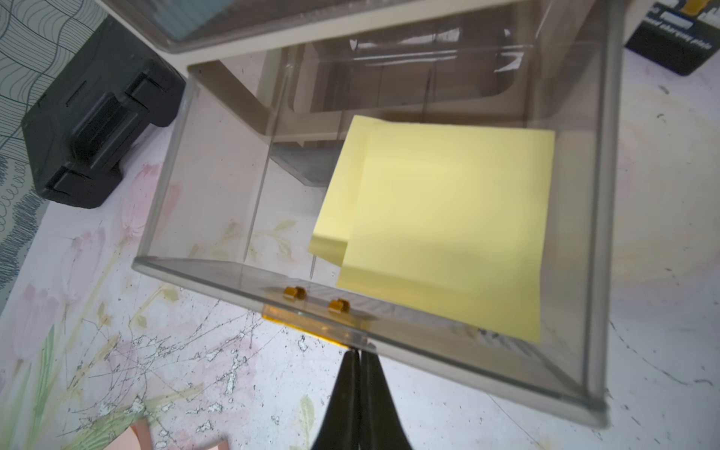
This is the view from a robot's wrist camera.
### If you measured from the camera, would the spot at pixel (x=495, y=283) or the spot at pixel (x=332, y=254) be closer? Reply in plain English.
Between the spot at pixel (x=332, y=254) and the spot at pixel (x=495, y=283), the nearer to the camera turns out to be the spot at pixel (x=495, y=283).

### Is the spot at pixel (x=408, y=133) or the spot at pixel (x=648, y=188) the nearer one? Reply in plain English.
Between the spot at pixel (x=408, y=133) and the spot at pixel (x=648, y=188), the one that comes first in depth is the spot at pixel (x=408, y=133).

### Estimate how far from the lens the spot at pixel (x=622, y=41) is. (Unit: m) Reply in plain English.
Measured from the camera, the spot at pixel (x=622, y=41) is 0.076 m away.

### Give the 3D distance separating the spot at pixel (x=495, y=283) and the spot at pixel (x=622, y=41). (Unit: m) Reply in plain English.
The spot at pixel (x=495, y=283) and the spot at pixel (x=622, y=41) are 0.081 m apart.

### Report the depth value at the spot at pixel (x=407, y=216). (Unit: m) Reply in plain English.
From where the picture was taken, the spot at pixel (x=407, y=216) is about 0.114 m away.

### What's the range from the camera to the spot at pixel (x=159, y=159)? (Unit: m) Reply in plain English.
From the viewpoint of this photo, the spot at pixel (x=159, y=159) is 0.367 m away.

### What distance separates the spot at pixel (x=159, y=159) from the spot at pixel (x=648, y=188)? (Unit: m) Reply in plain English.
The spot at pixel (x=648, y=188) lies at a distance from the spot at pixel (x=159, y=159) of about 0.537 m.

